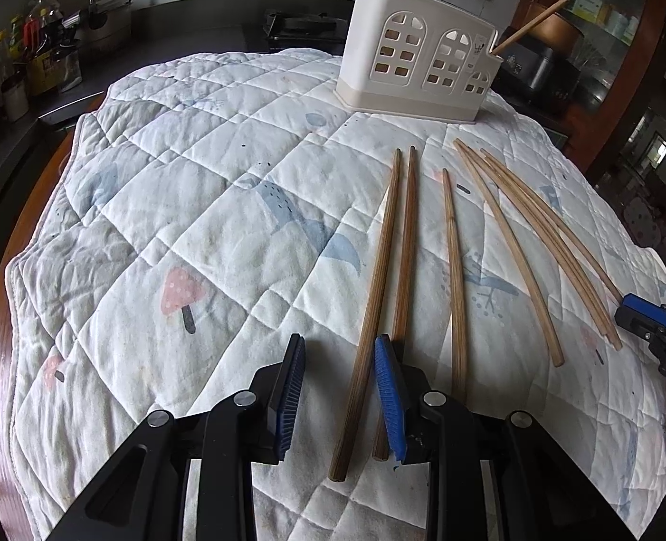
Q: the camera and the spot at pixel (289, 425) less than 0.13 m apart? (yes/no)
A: yes
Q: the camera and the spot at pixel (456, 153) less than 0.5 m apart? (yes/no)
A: yes
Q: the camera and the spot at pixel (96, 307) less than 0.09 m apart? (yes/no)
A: no
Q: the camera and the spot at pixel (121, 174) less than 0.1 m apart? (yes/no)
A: no
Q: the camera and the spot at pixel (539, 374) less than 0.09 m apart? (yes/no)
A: no
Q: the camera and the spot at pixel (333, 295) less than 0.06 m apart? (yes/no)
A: no
